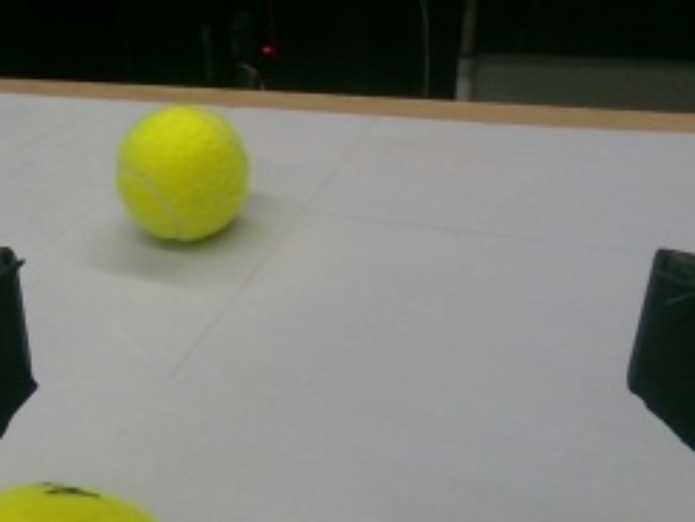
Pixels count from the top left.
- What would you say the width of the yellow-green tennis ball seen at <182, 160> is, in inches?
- 2.4 inches.
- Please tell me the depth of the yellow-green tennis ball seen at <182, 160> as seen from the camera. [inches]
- 11.0 inches.
